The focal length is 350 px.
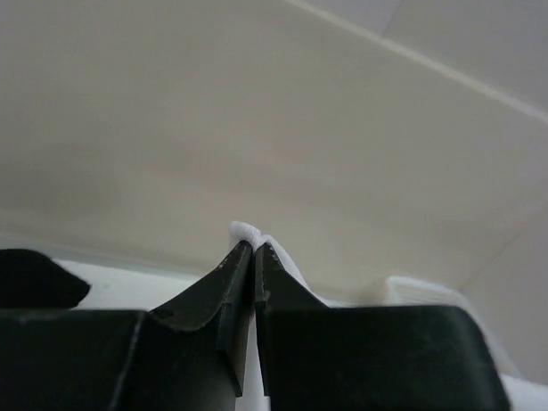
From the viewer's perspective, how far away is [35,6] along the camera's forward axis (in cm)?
43.3

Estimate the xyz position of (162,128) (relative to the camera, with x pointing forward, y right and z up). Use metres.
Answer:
(0.551, -0.178, 0.122)

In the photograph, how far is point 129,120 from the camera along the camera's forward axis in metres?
0.536

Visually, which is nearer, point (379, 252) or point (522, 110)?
point (522, 110)

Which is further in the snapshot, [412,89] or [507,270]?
[507,270]

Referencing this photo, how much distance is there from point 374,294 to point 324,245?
23.3 cm

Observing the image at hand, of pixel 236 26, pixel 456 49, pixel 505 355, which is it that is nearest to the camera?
pixel 236 26

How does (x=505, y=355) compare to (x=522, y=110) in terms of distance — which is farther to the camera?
(x=505, y=355)

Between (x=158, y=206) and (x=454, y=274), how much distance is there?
72.7cm

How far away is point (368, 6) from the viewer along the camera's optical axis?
491 mm

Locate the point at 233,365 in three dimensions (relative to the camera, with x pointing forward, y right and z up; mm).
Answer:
(94, -11, -44)

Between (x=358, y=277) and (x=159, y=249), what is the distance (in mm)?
463

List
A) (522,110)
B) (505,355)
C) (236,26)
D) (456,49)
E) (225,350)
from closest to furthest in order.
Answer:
(225,350) → (236,26) → (456,49) → (522,110) → (505,355)

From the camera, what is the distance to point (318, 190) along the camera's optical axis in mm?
661

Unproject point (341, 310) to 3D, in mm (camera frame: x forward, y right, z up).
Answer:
(33, 7, -10)

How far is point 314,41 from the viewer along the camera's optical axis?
1.648 feet

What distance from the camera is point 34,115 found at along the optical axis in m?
0.513

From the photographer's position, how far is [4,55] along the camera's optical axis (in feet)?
1.513

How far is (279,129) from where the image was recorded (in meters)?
0.577

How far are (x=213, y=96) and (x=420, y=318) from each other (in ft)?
1.765

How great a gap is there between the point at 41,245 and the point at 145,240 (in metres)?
0.190

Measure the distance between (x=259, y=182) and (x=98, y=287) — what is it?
0.349 meters

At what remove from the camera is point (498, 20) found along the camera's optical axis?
0.524 metres
